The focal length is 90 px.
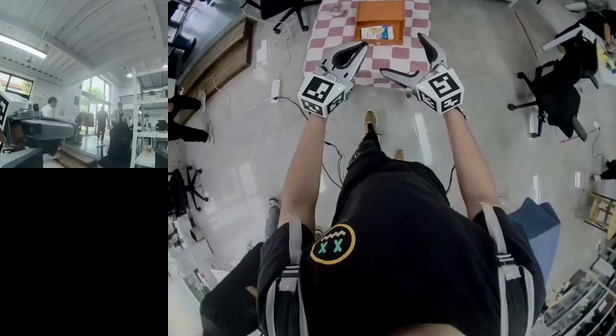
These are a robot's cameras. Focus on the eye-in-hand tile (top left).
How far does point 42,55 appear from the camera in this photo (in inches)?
82.72

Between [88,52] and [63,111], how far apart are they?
2692 mm

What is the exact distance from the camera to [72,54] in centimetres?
236.5

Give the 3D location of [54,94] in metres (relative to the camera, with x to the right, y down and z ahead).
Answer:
(-1.312, 0.408, 3.830)

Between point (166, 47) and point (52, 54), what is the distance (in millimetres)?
2841

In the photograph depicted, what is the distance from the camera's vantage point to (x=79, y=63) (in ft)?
8.41

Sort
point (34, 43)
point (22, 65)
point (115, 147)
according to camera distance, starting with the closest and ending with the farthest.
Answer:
1. point (115, 147)
2. point (34, 43)
3. point (22, 65)

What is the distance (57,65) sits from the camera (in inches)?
122.11

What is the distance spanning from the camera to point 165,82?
3.775ft

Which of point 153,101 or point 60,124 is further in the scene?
point 153,101

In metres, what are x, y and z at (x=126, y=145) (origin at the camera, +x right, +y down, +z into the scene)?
(0.773, 1.114, 1.221)

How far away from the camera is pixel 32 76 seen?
3.43 meters

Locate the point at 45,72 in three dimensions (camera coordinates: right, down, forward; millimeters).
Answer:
(-1574, -493, 3573)

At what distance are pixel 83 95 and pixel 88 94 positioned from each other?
365 millimetres

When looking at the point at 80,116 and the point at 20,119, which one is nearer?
the point at 20,119

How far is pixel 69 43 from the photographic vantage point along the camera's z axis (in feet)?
7.23

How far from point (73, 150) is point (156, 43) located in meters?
3.68

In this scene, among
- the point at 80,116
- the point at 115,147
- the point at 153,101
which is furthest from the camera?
the point at 80,116

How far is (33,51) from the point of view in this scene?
1.97m

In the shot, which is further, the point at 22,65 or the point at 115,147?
the point at 22,65

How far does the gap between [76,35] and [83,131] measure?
4162 mm

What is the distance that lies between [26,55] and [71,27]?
1766mm

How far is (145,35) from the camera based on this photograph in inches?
61.45
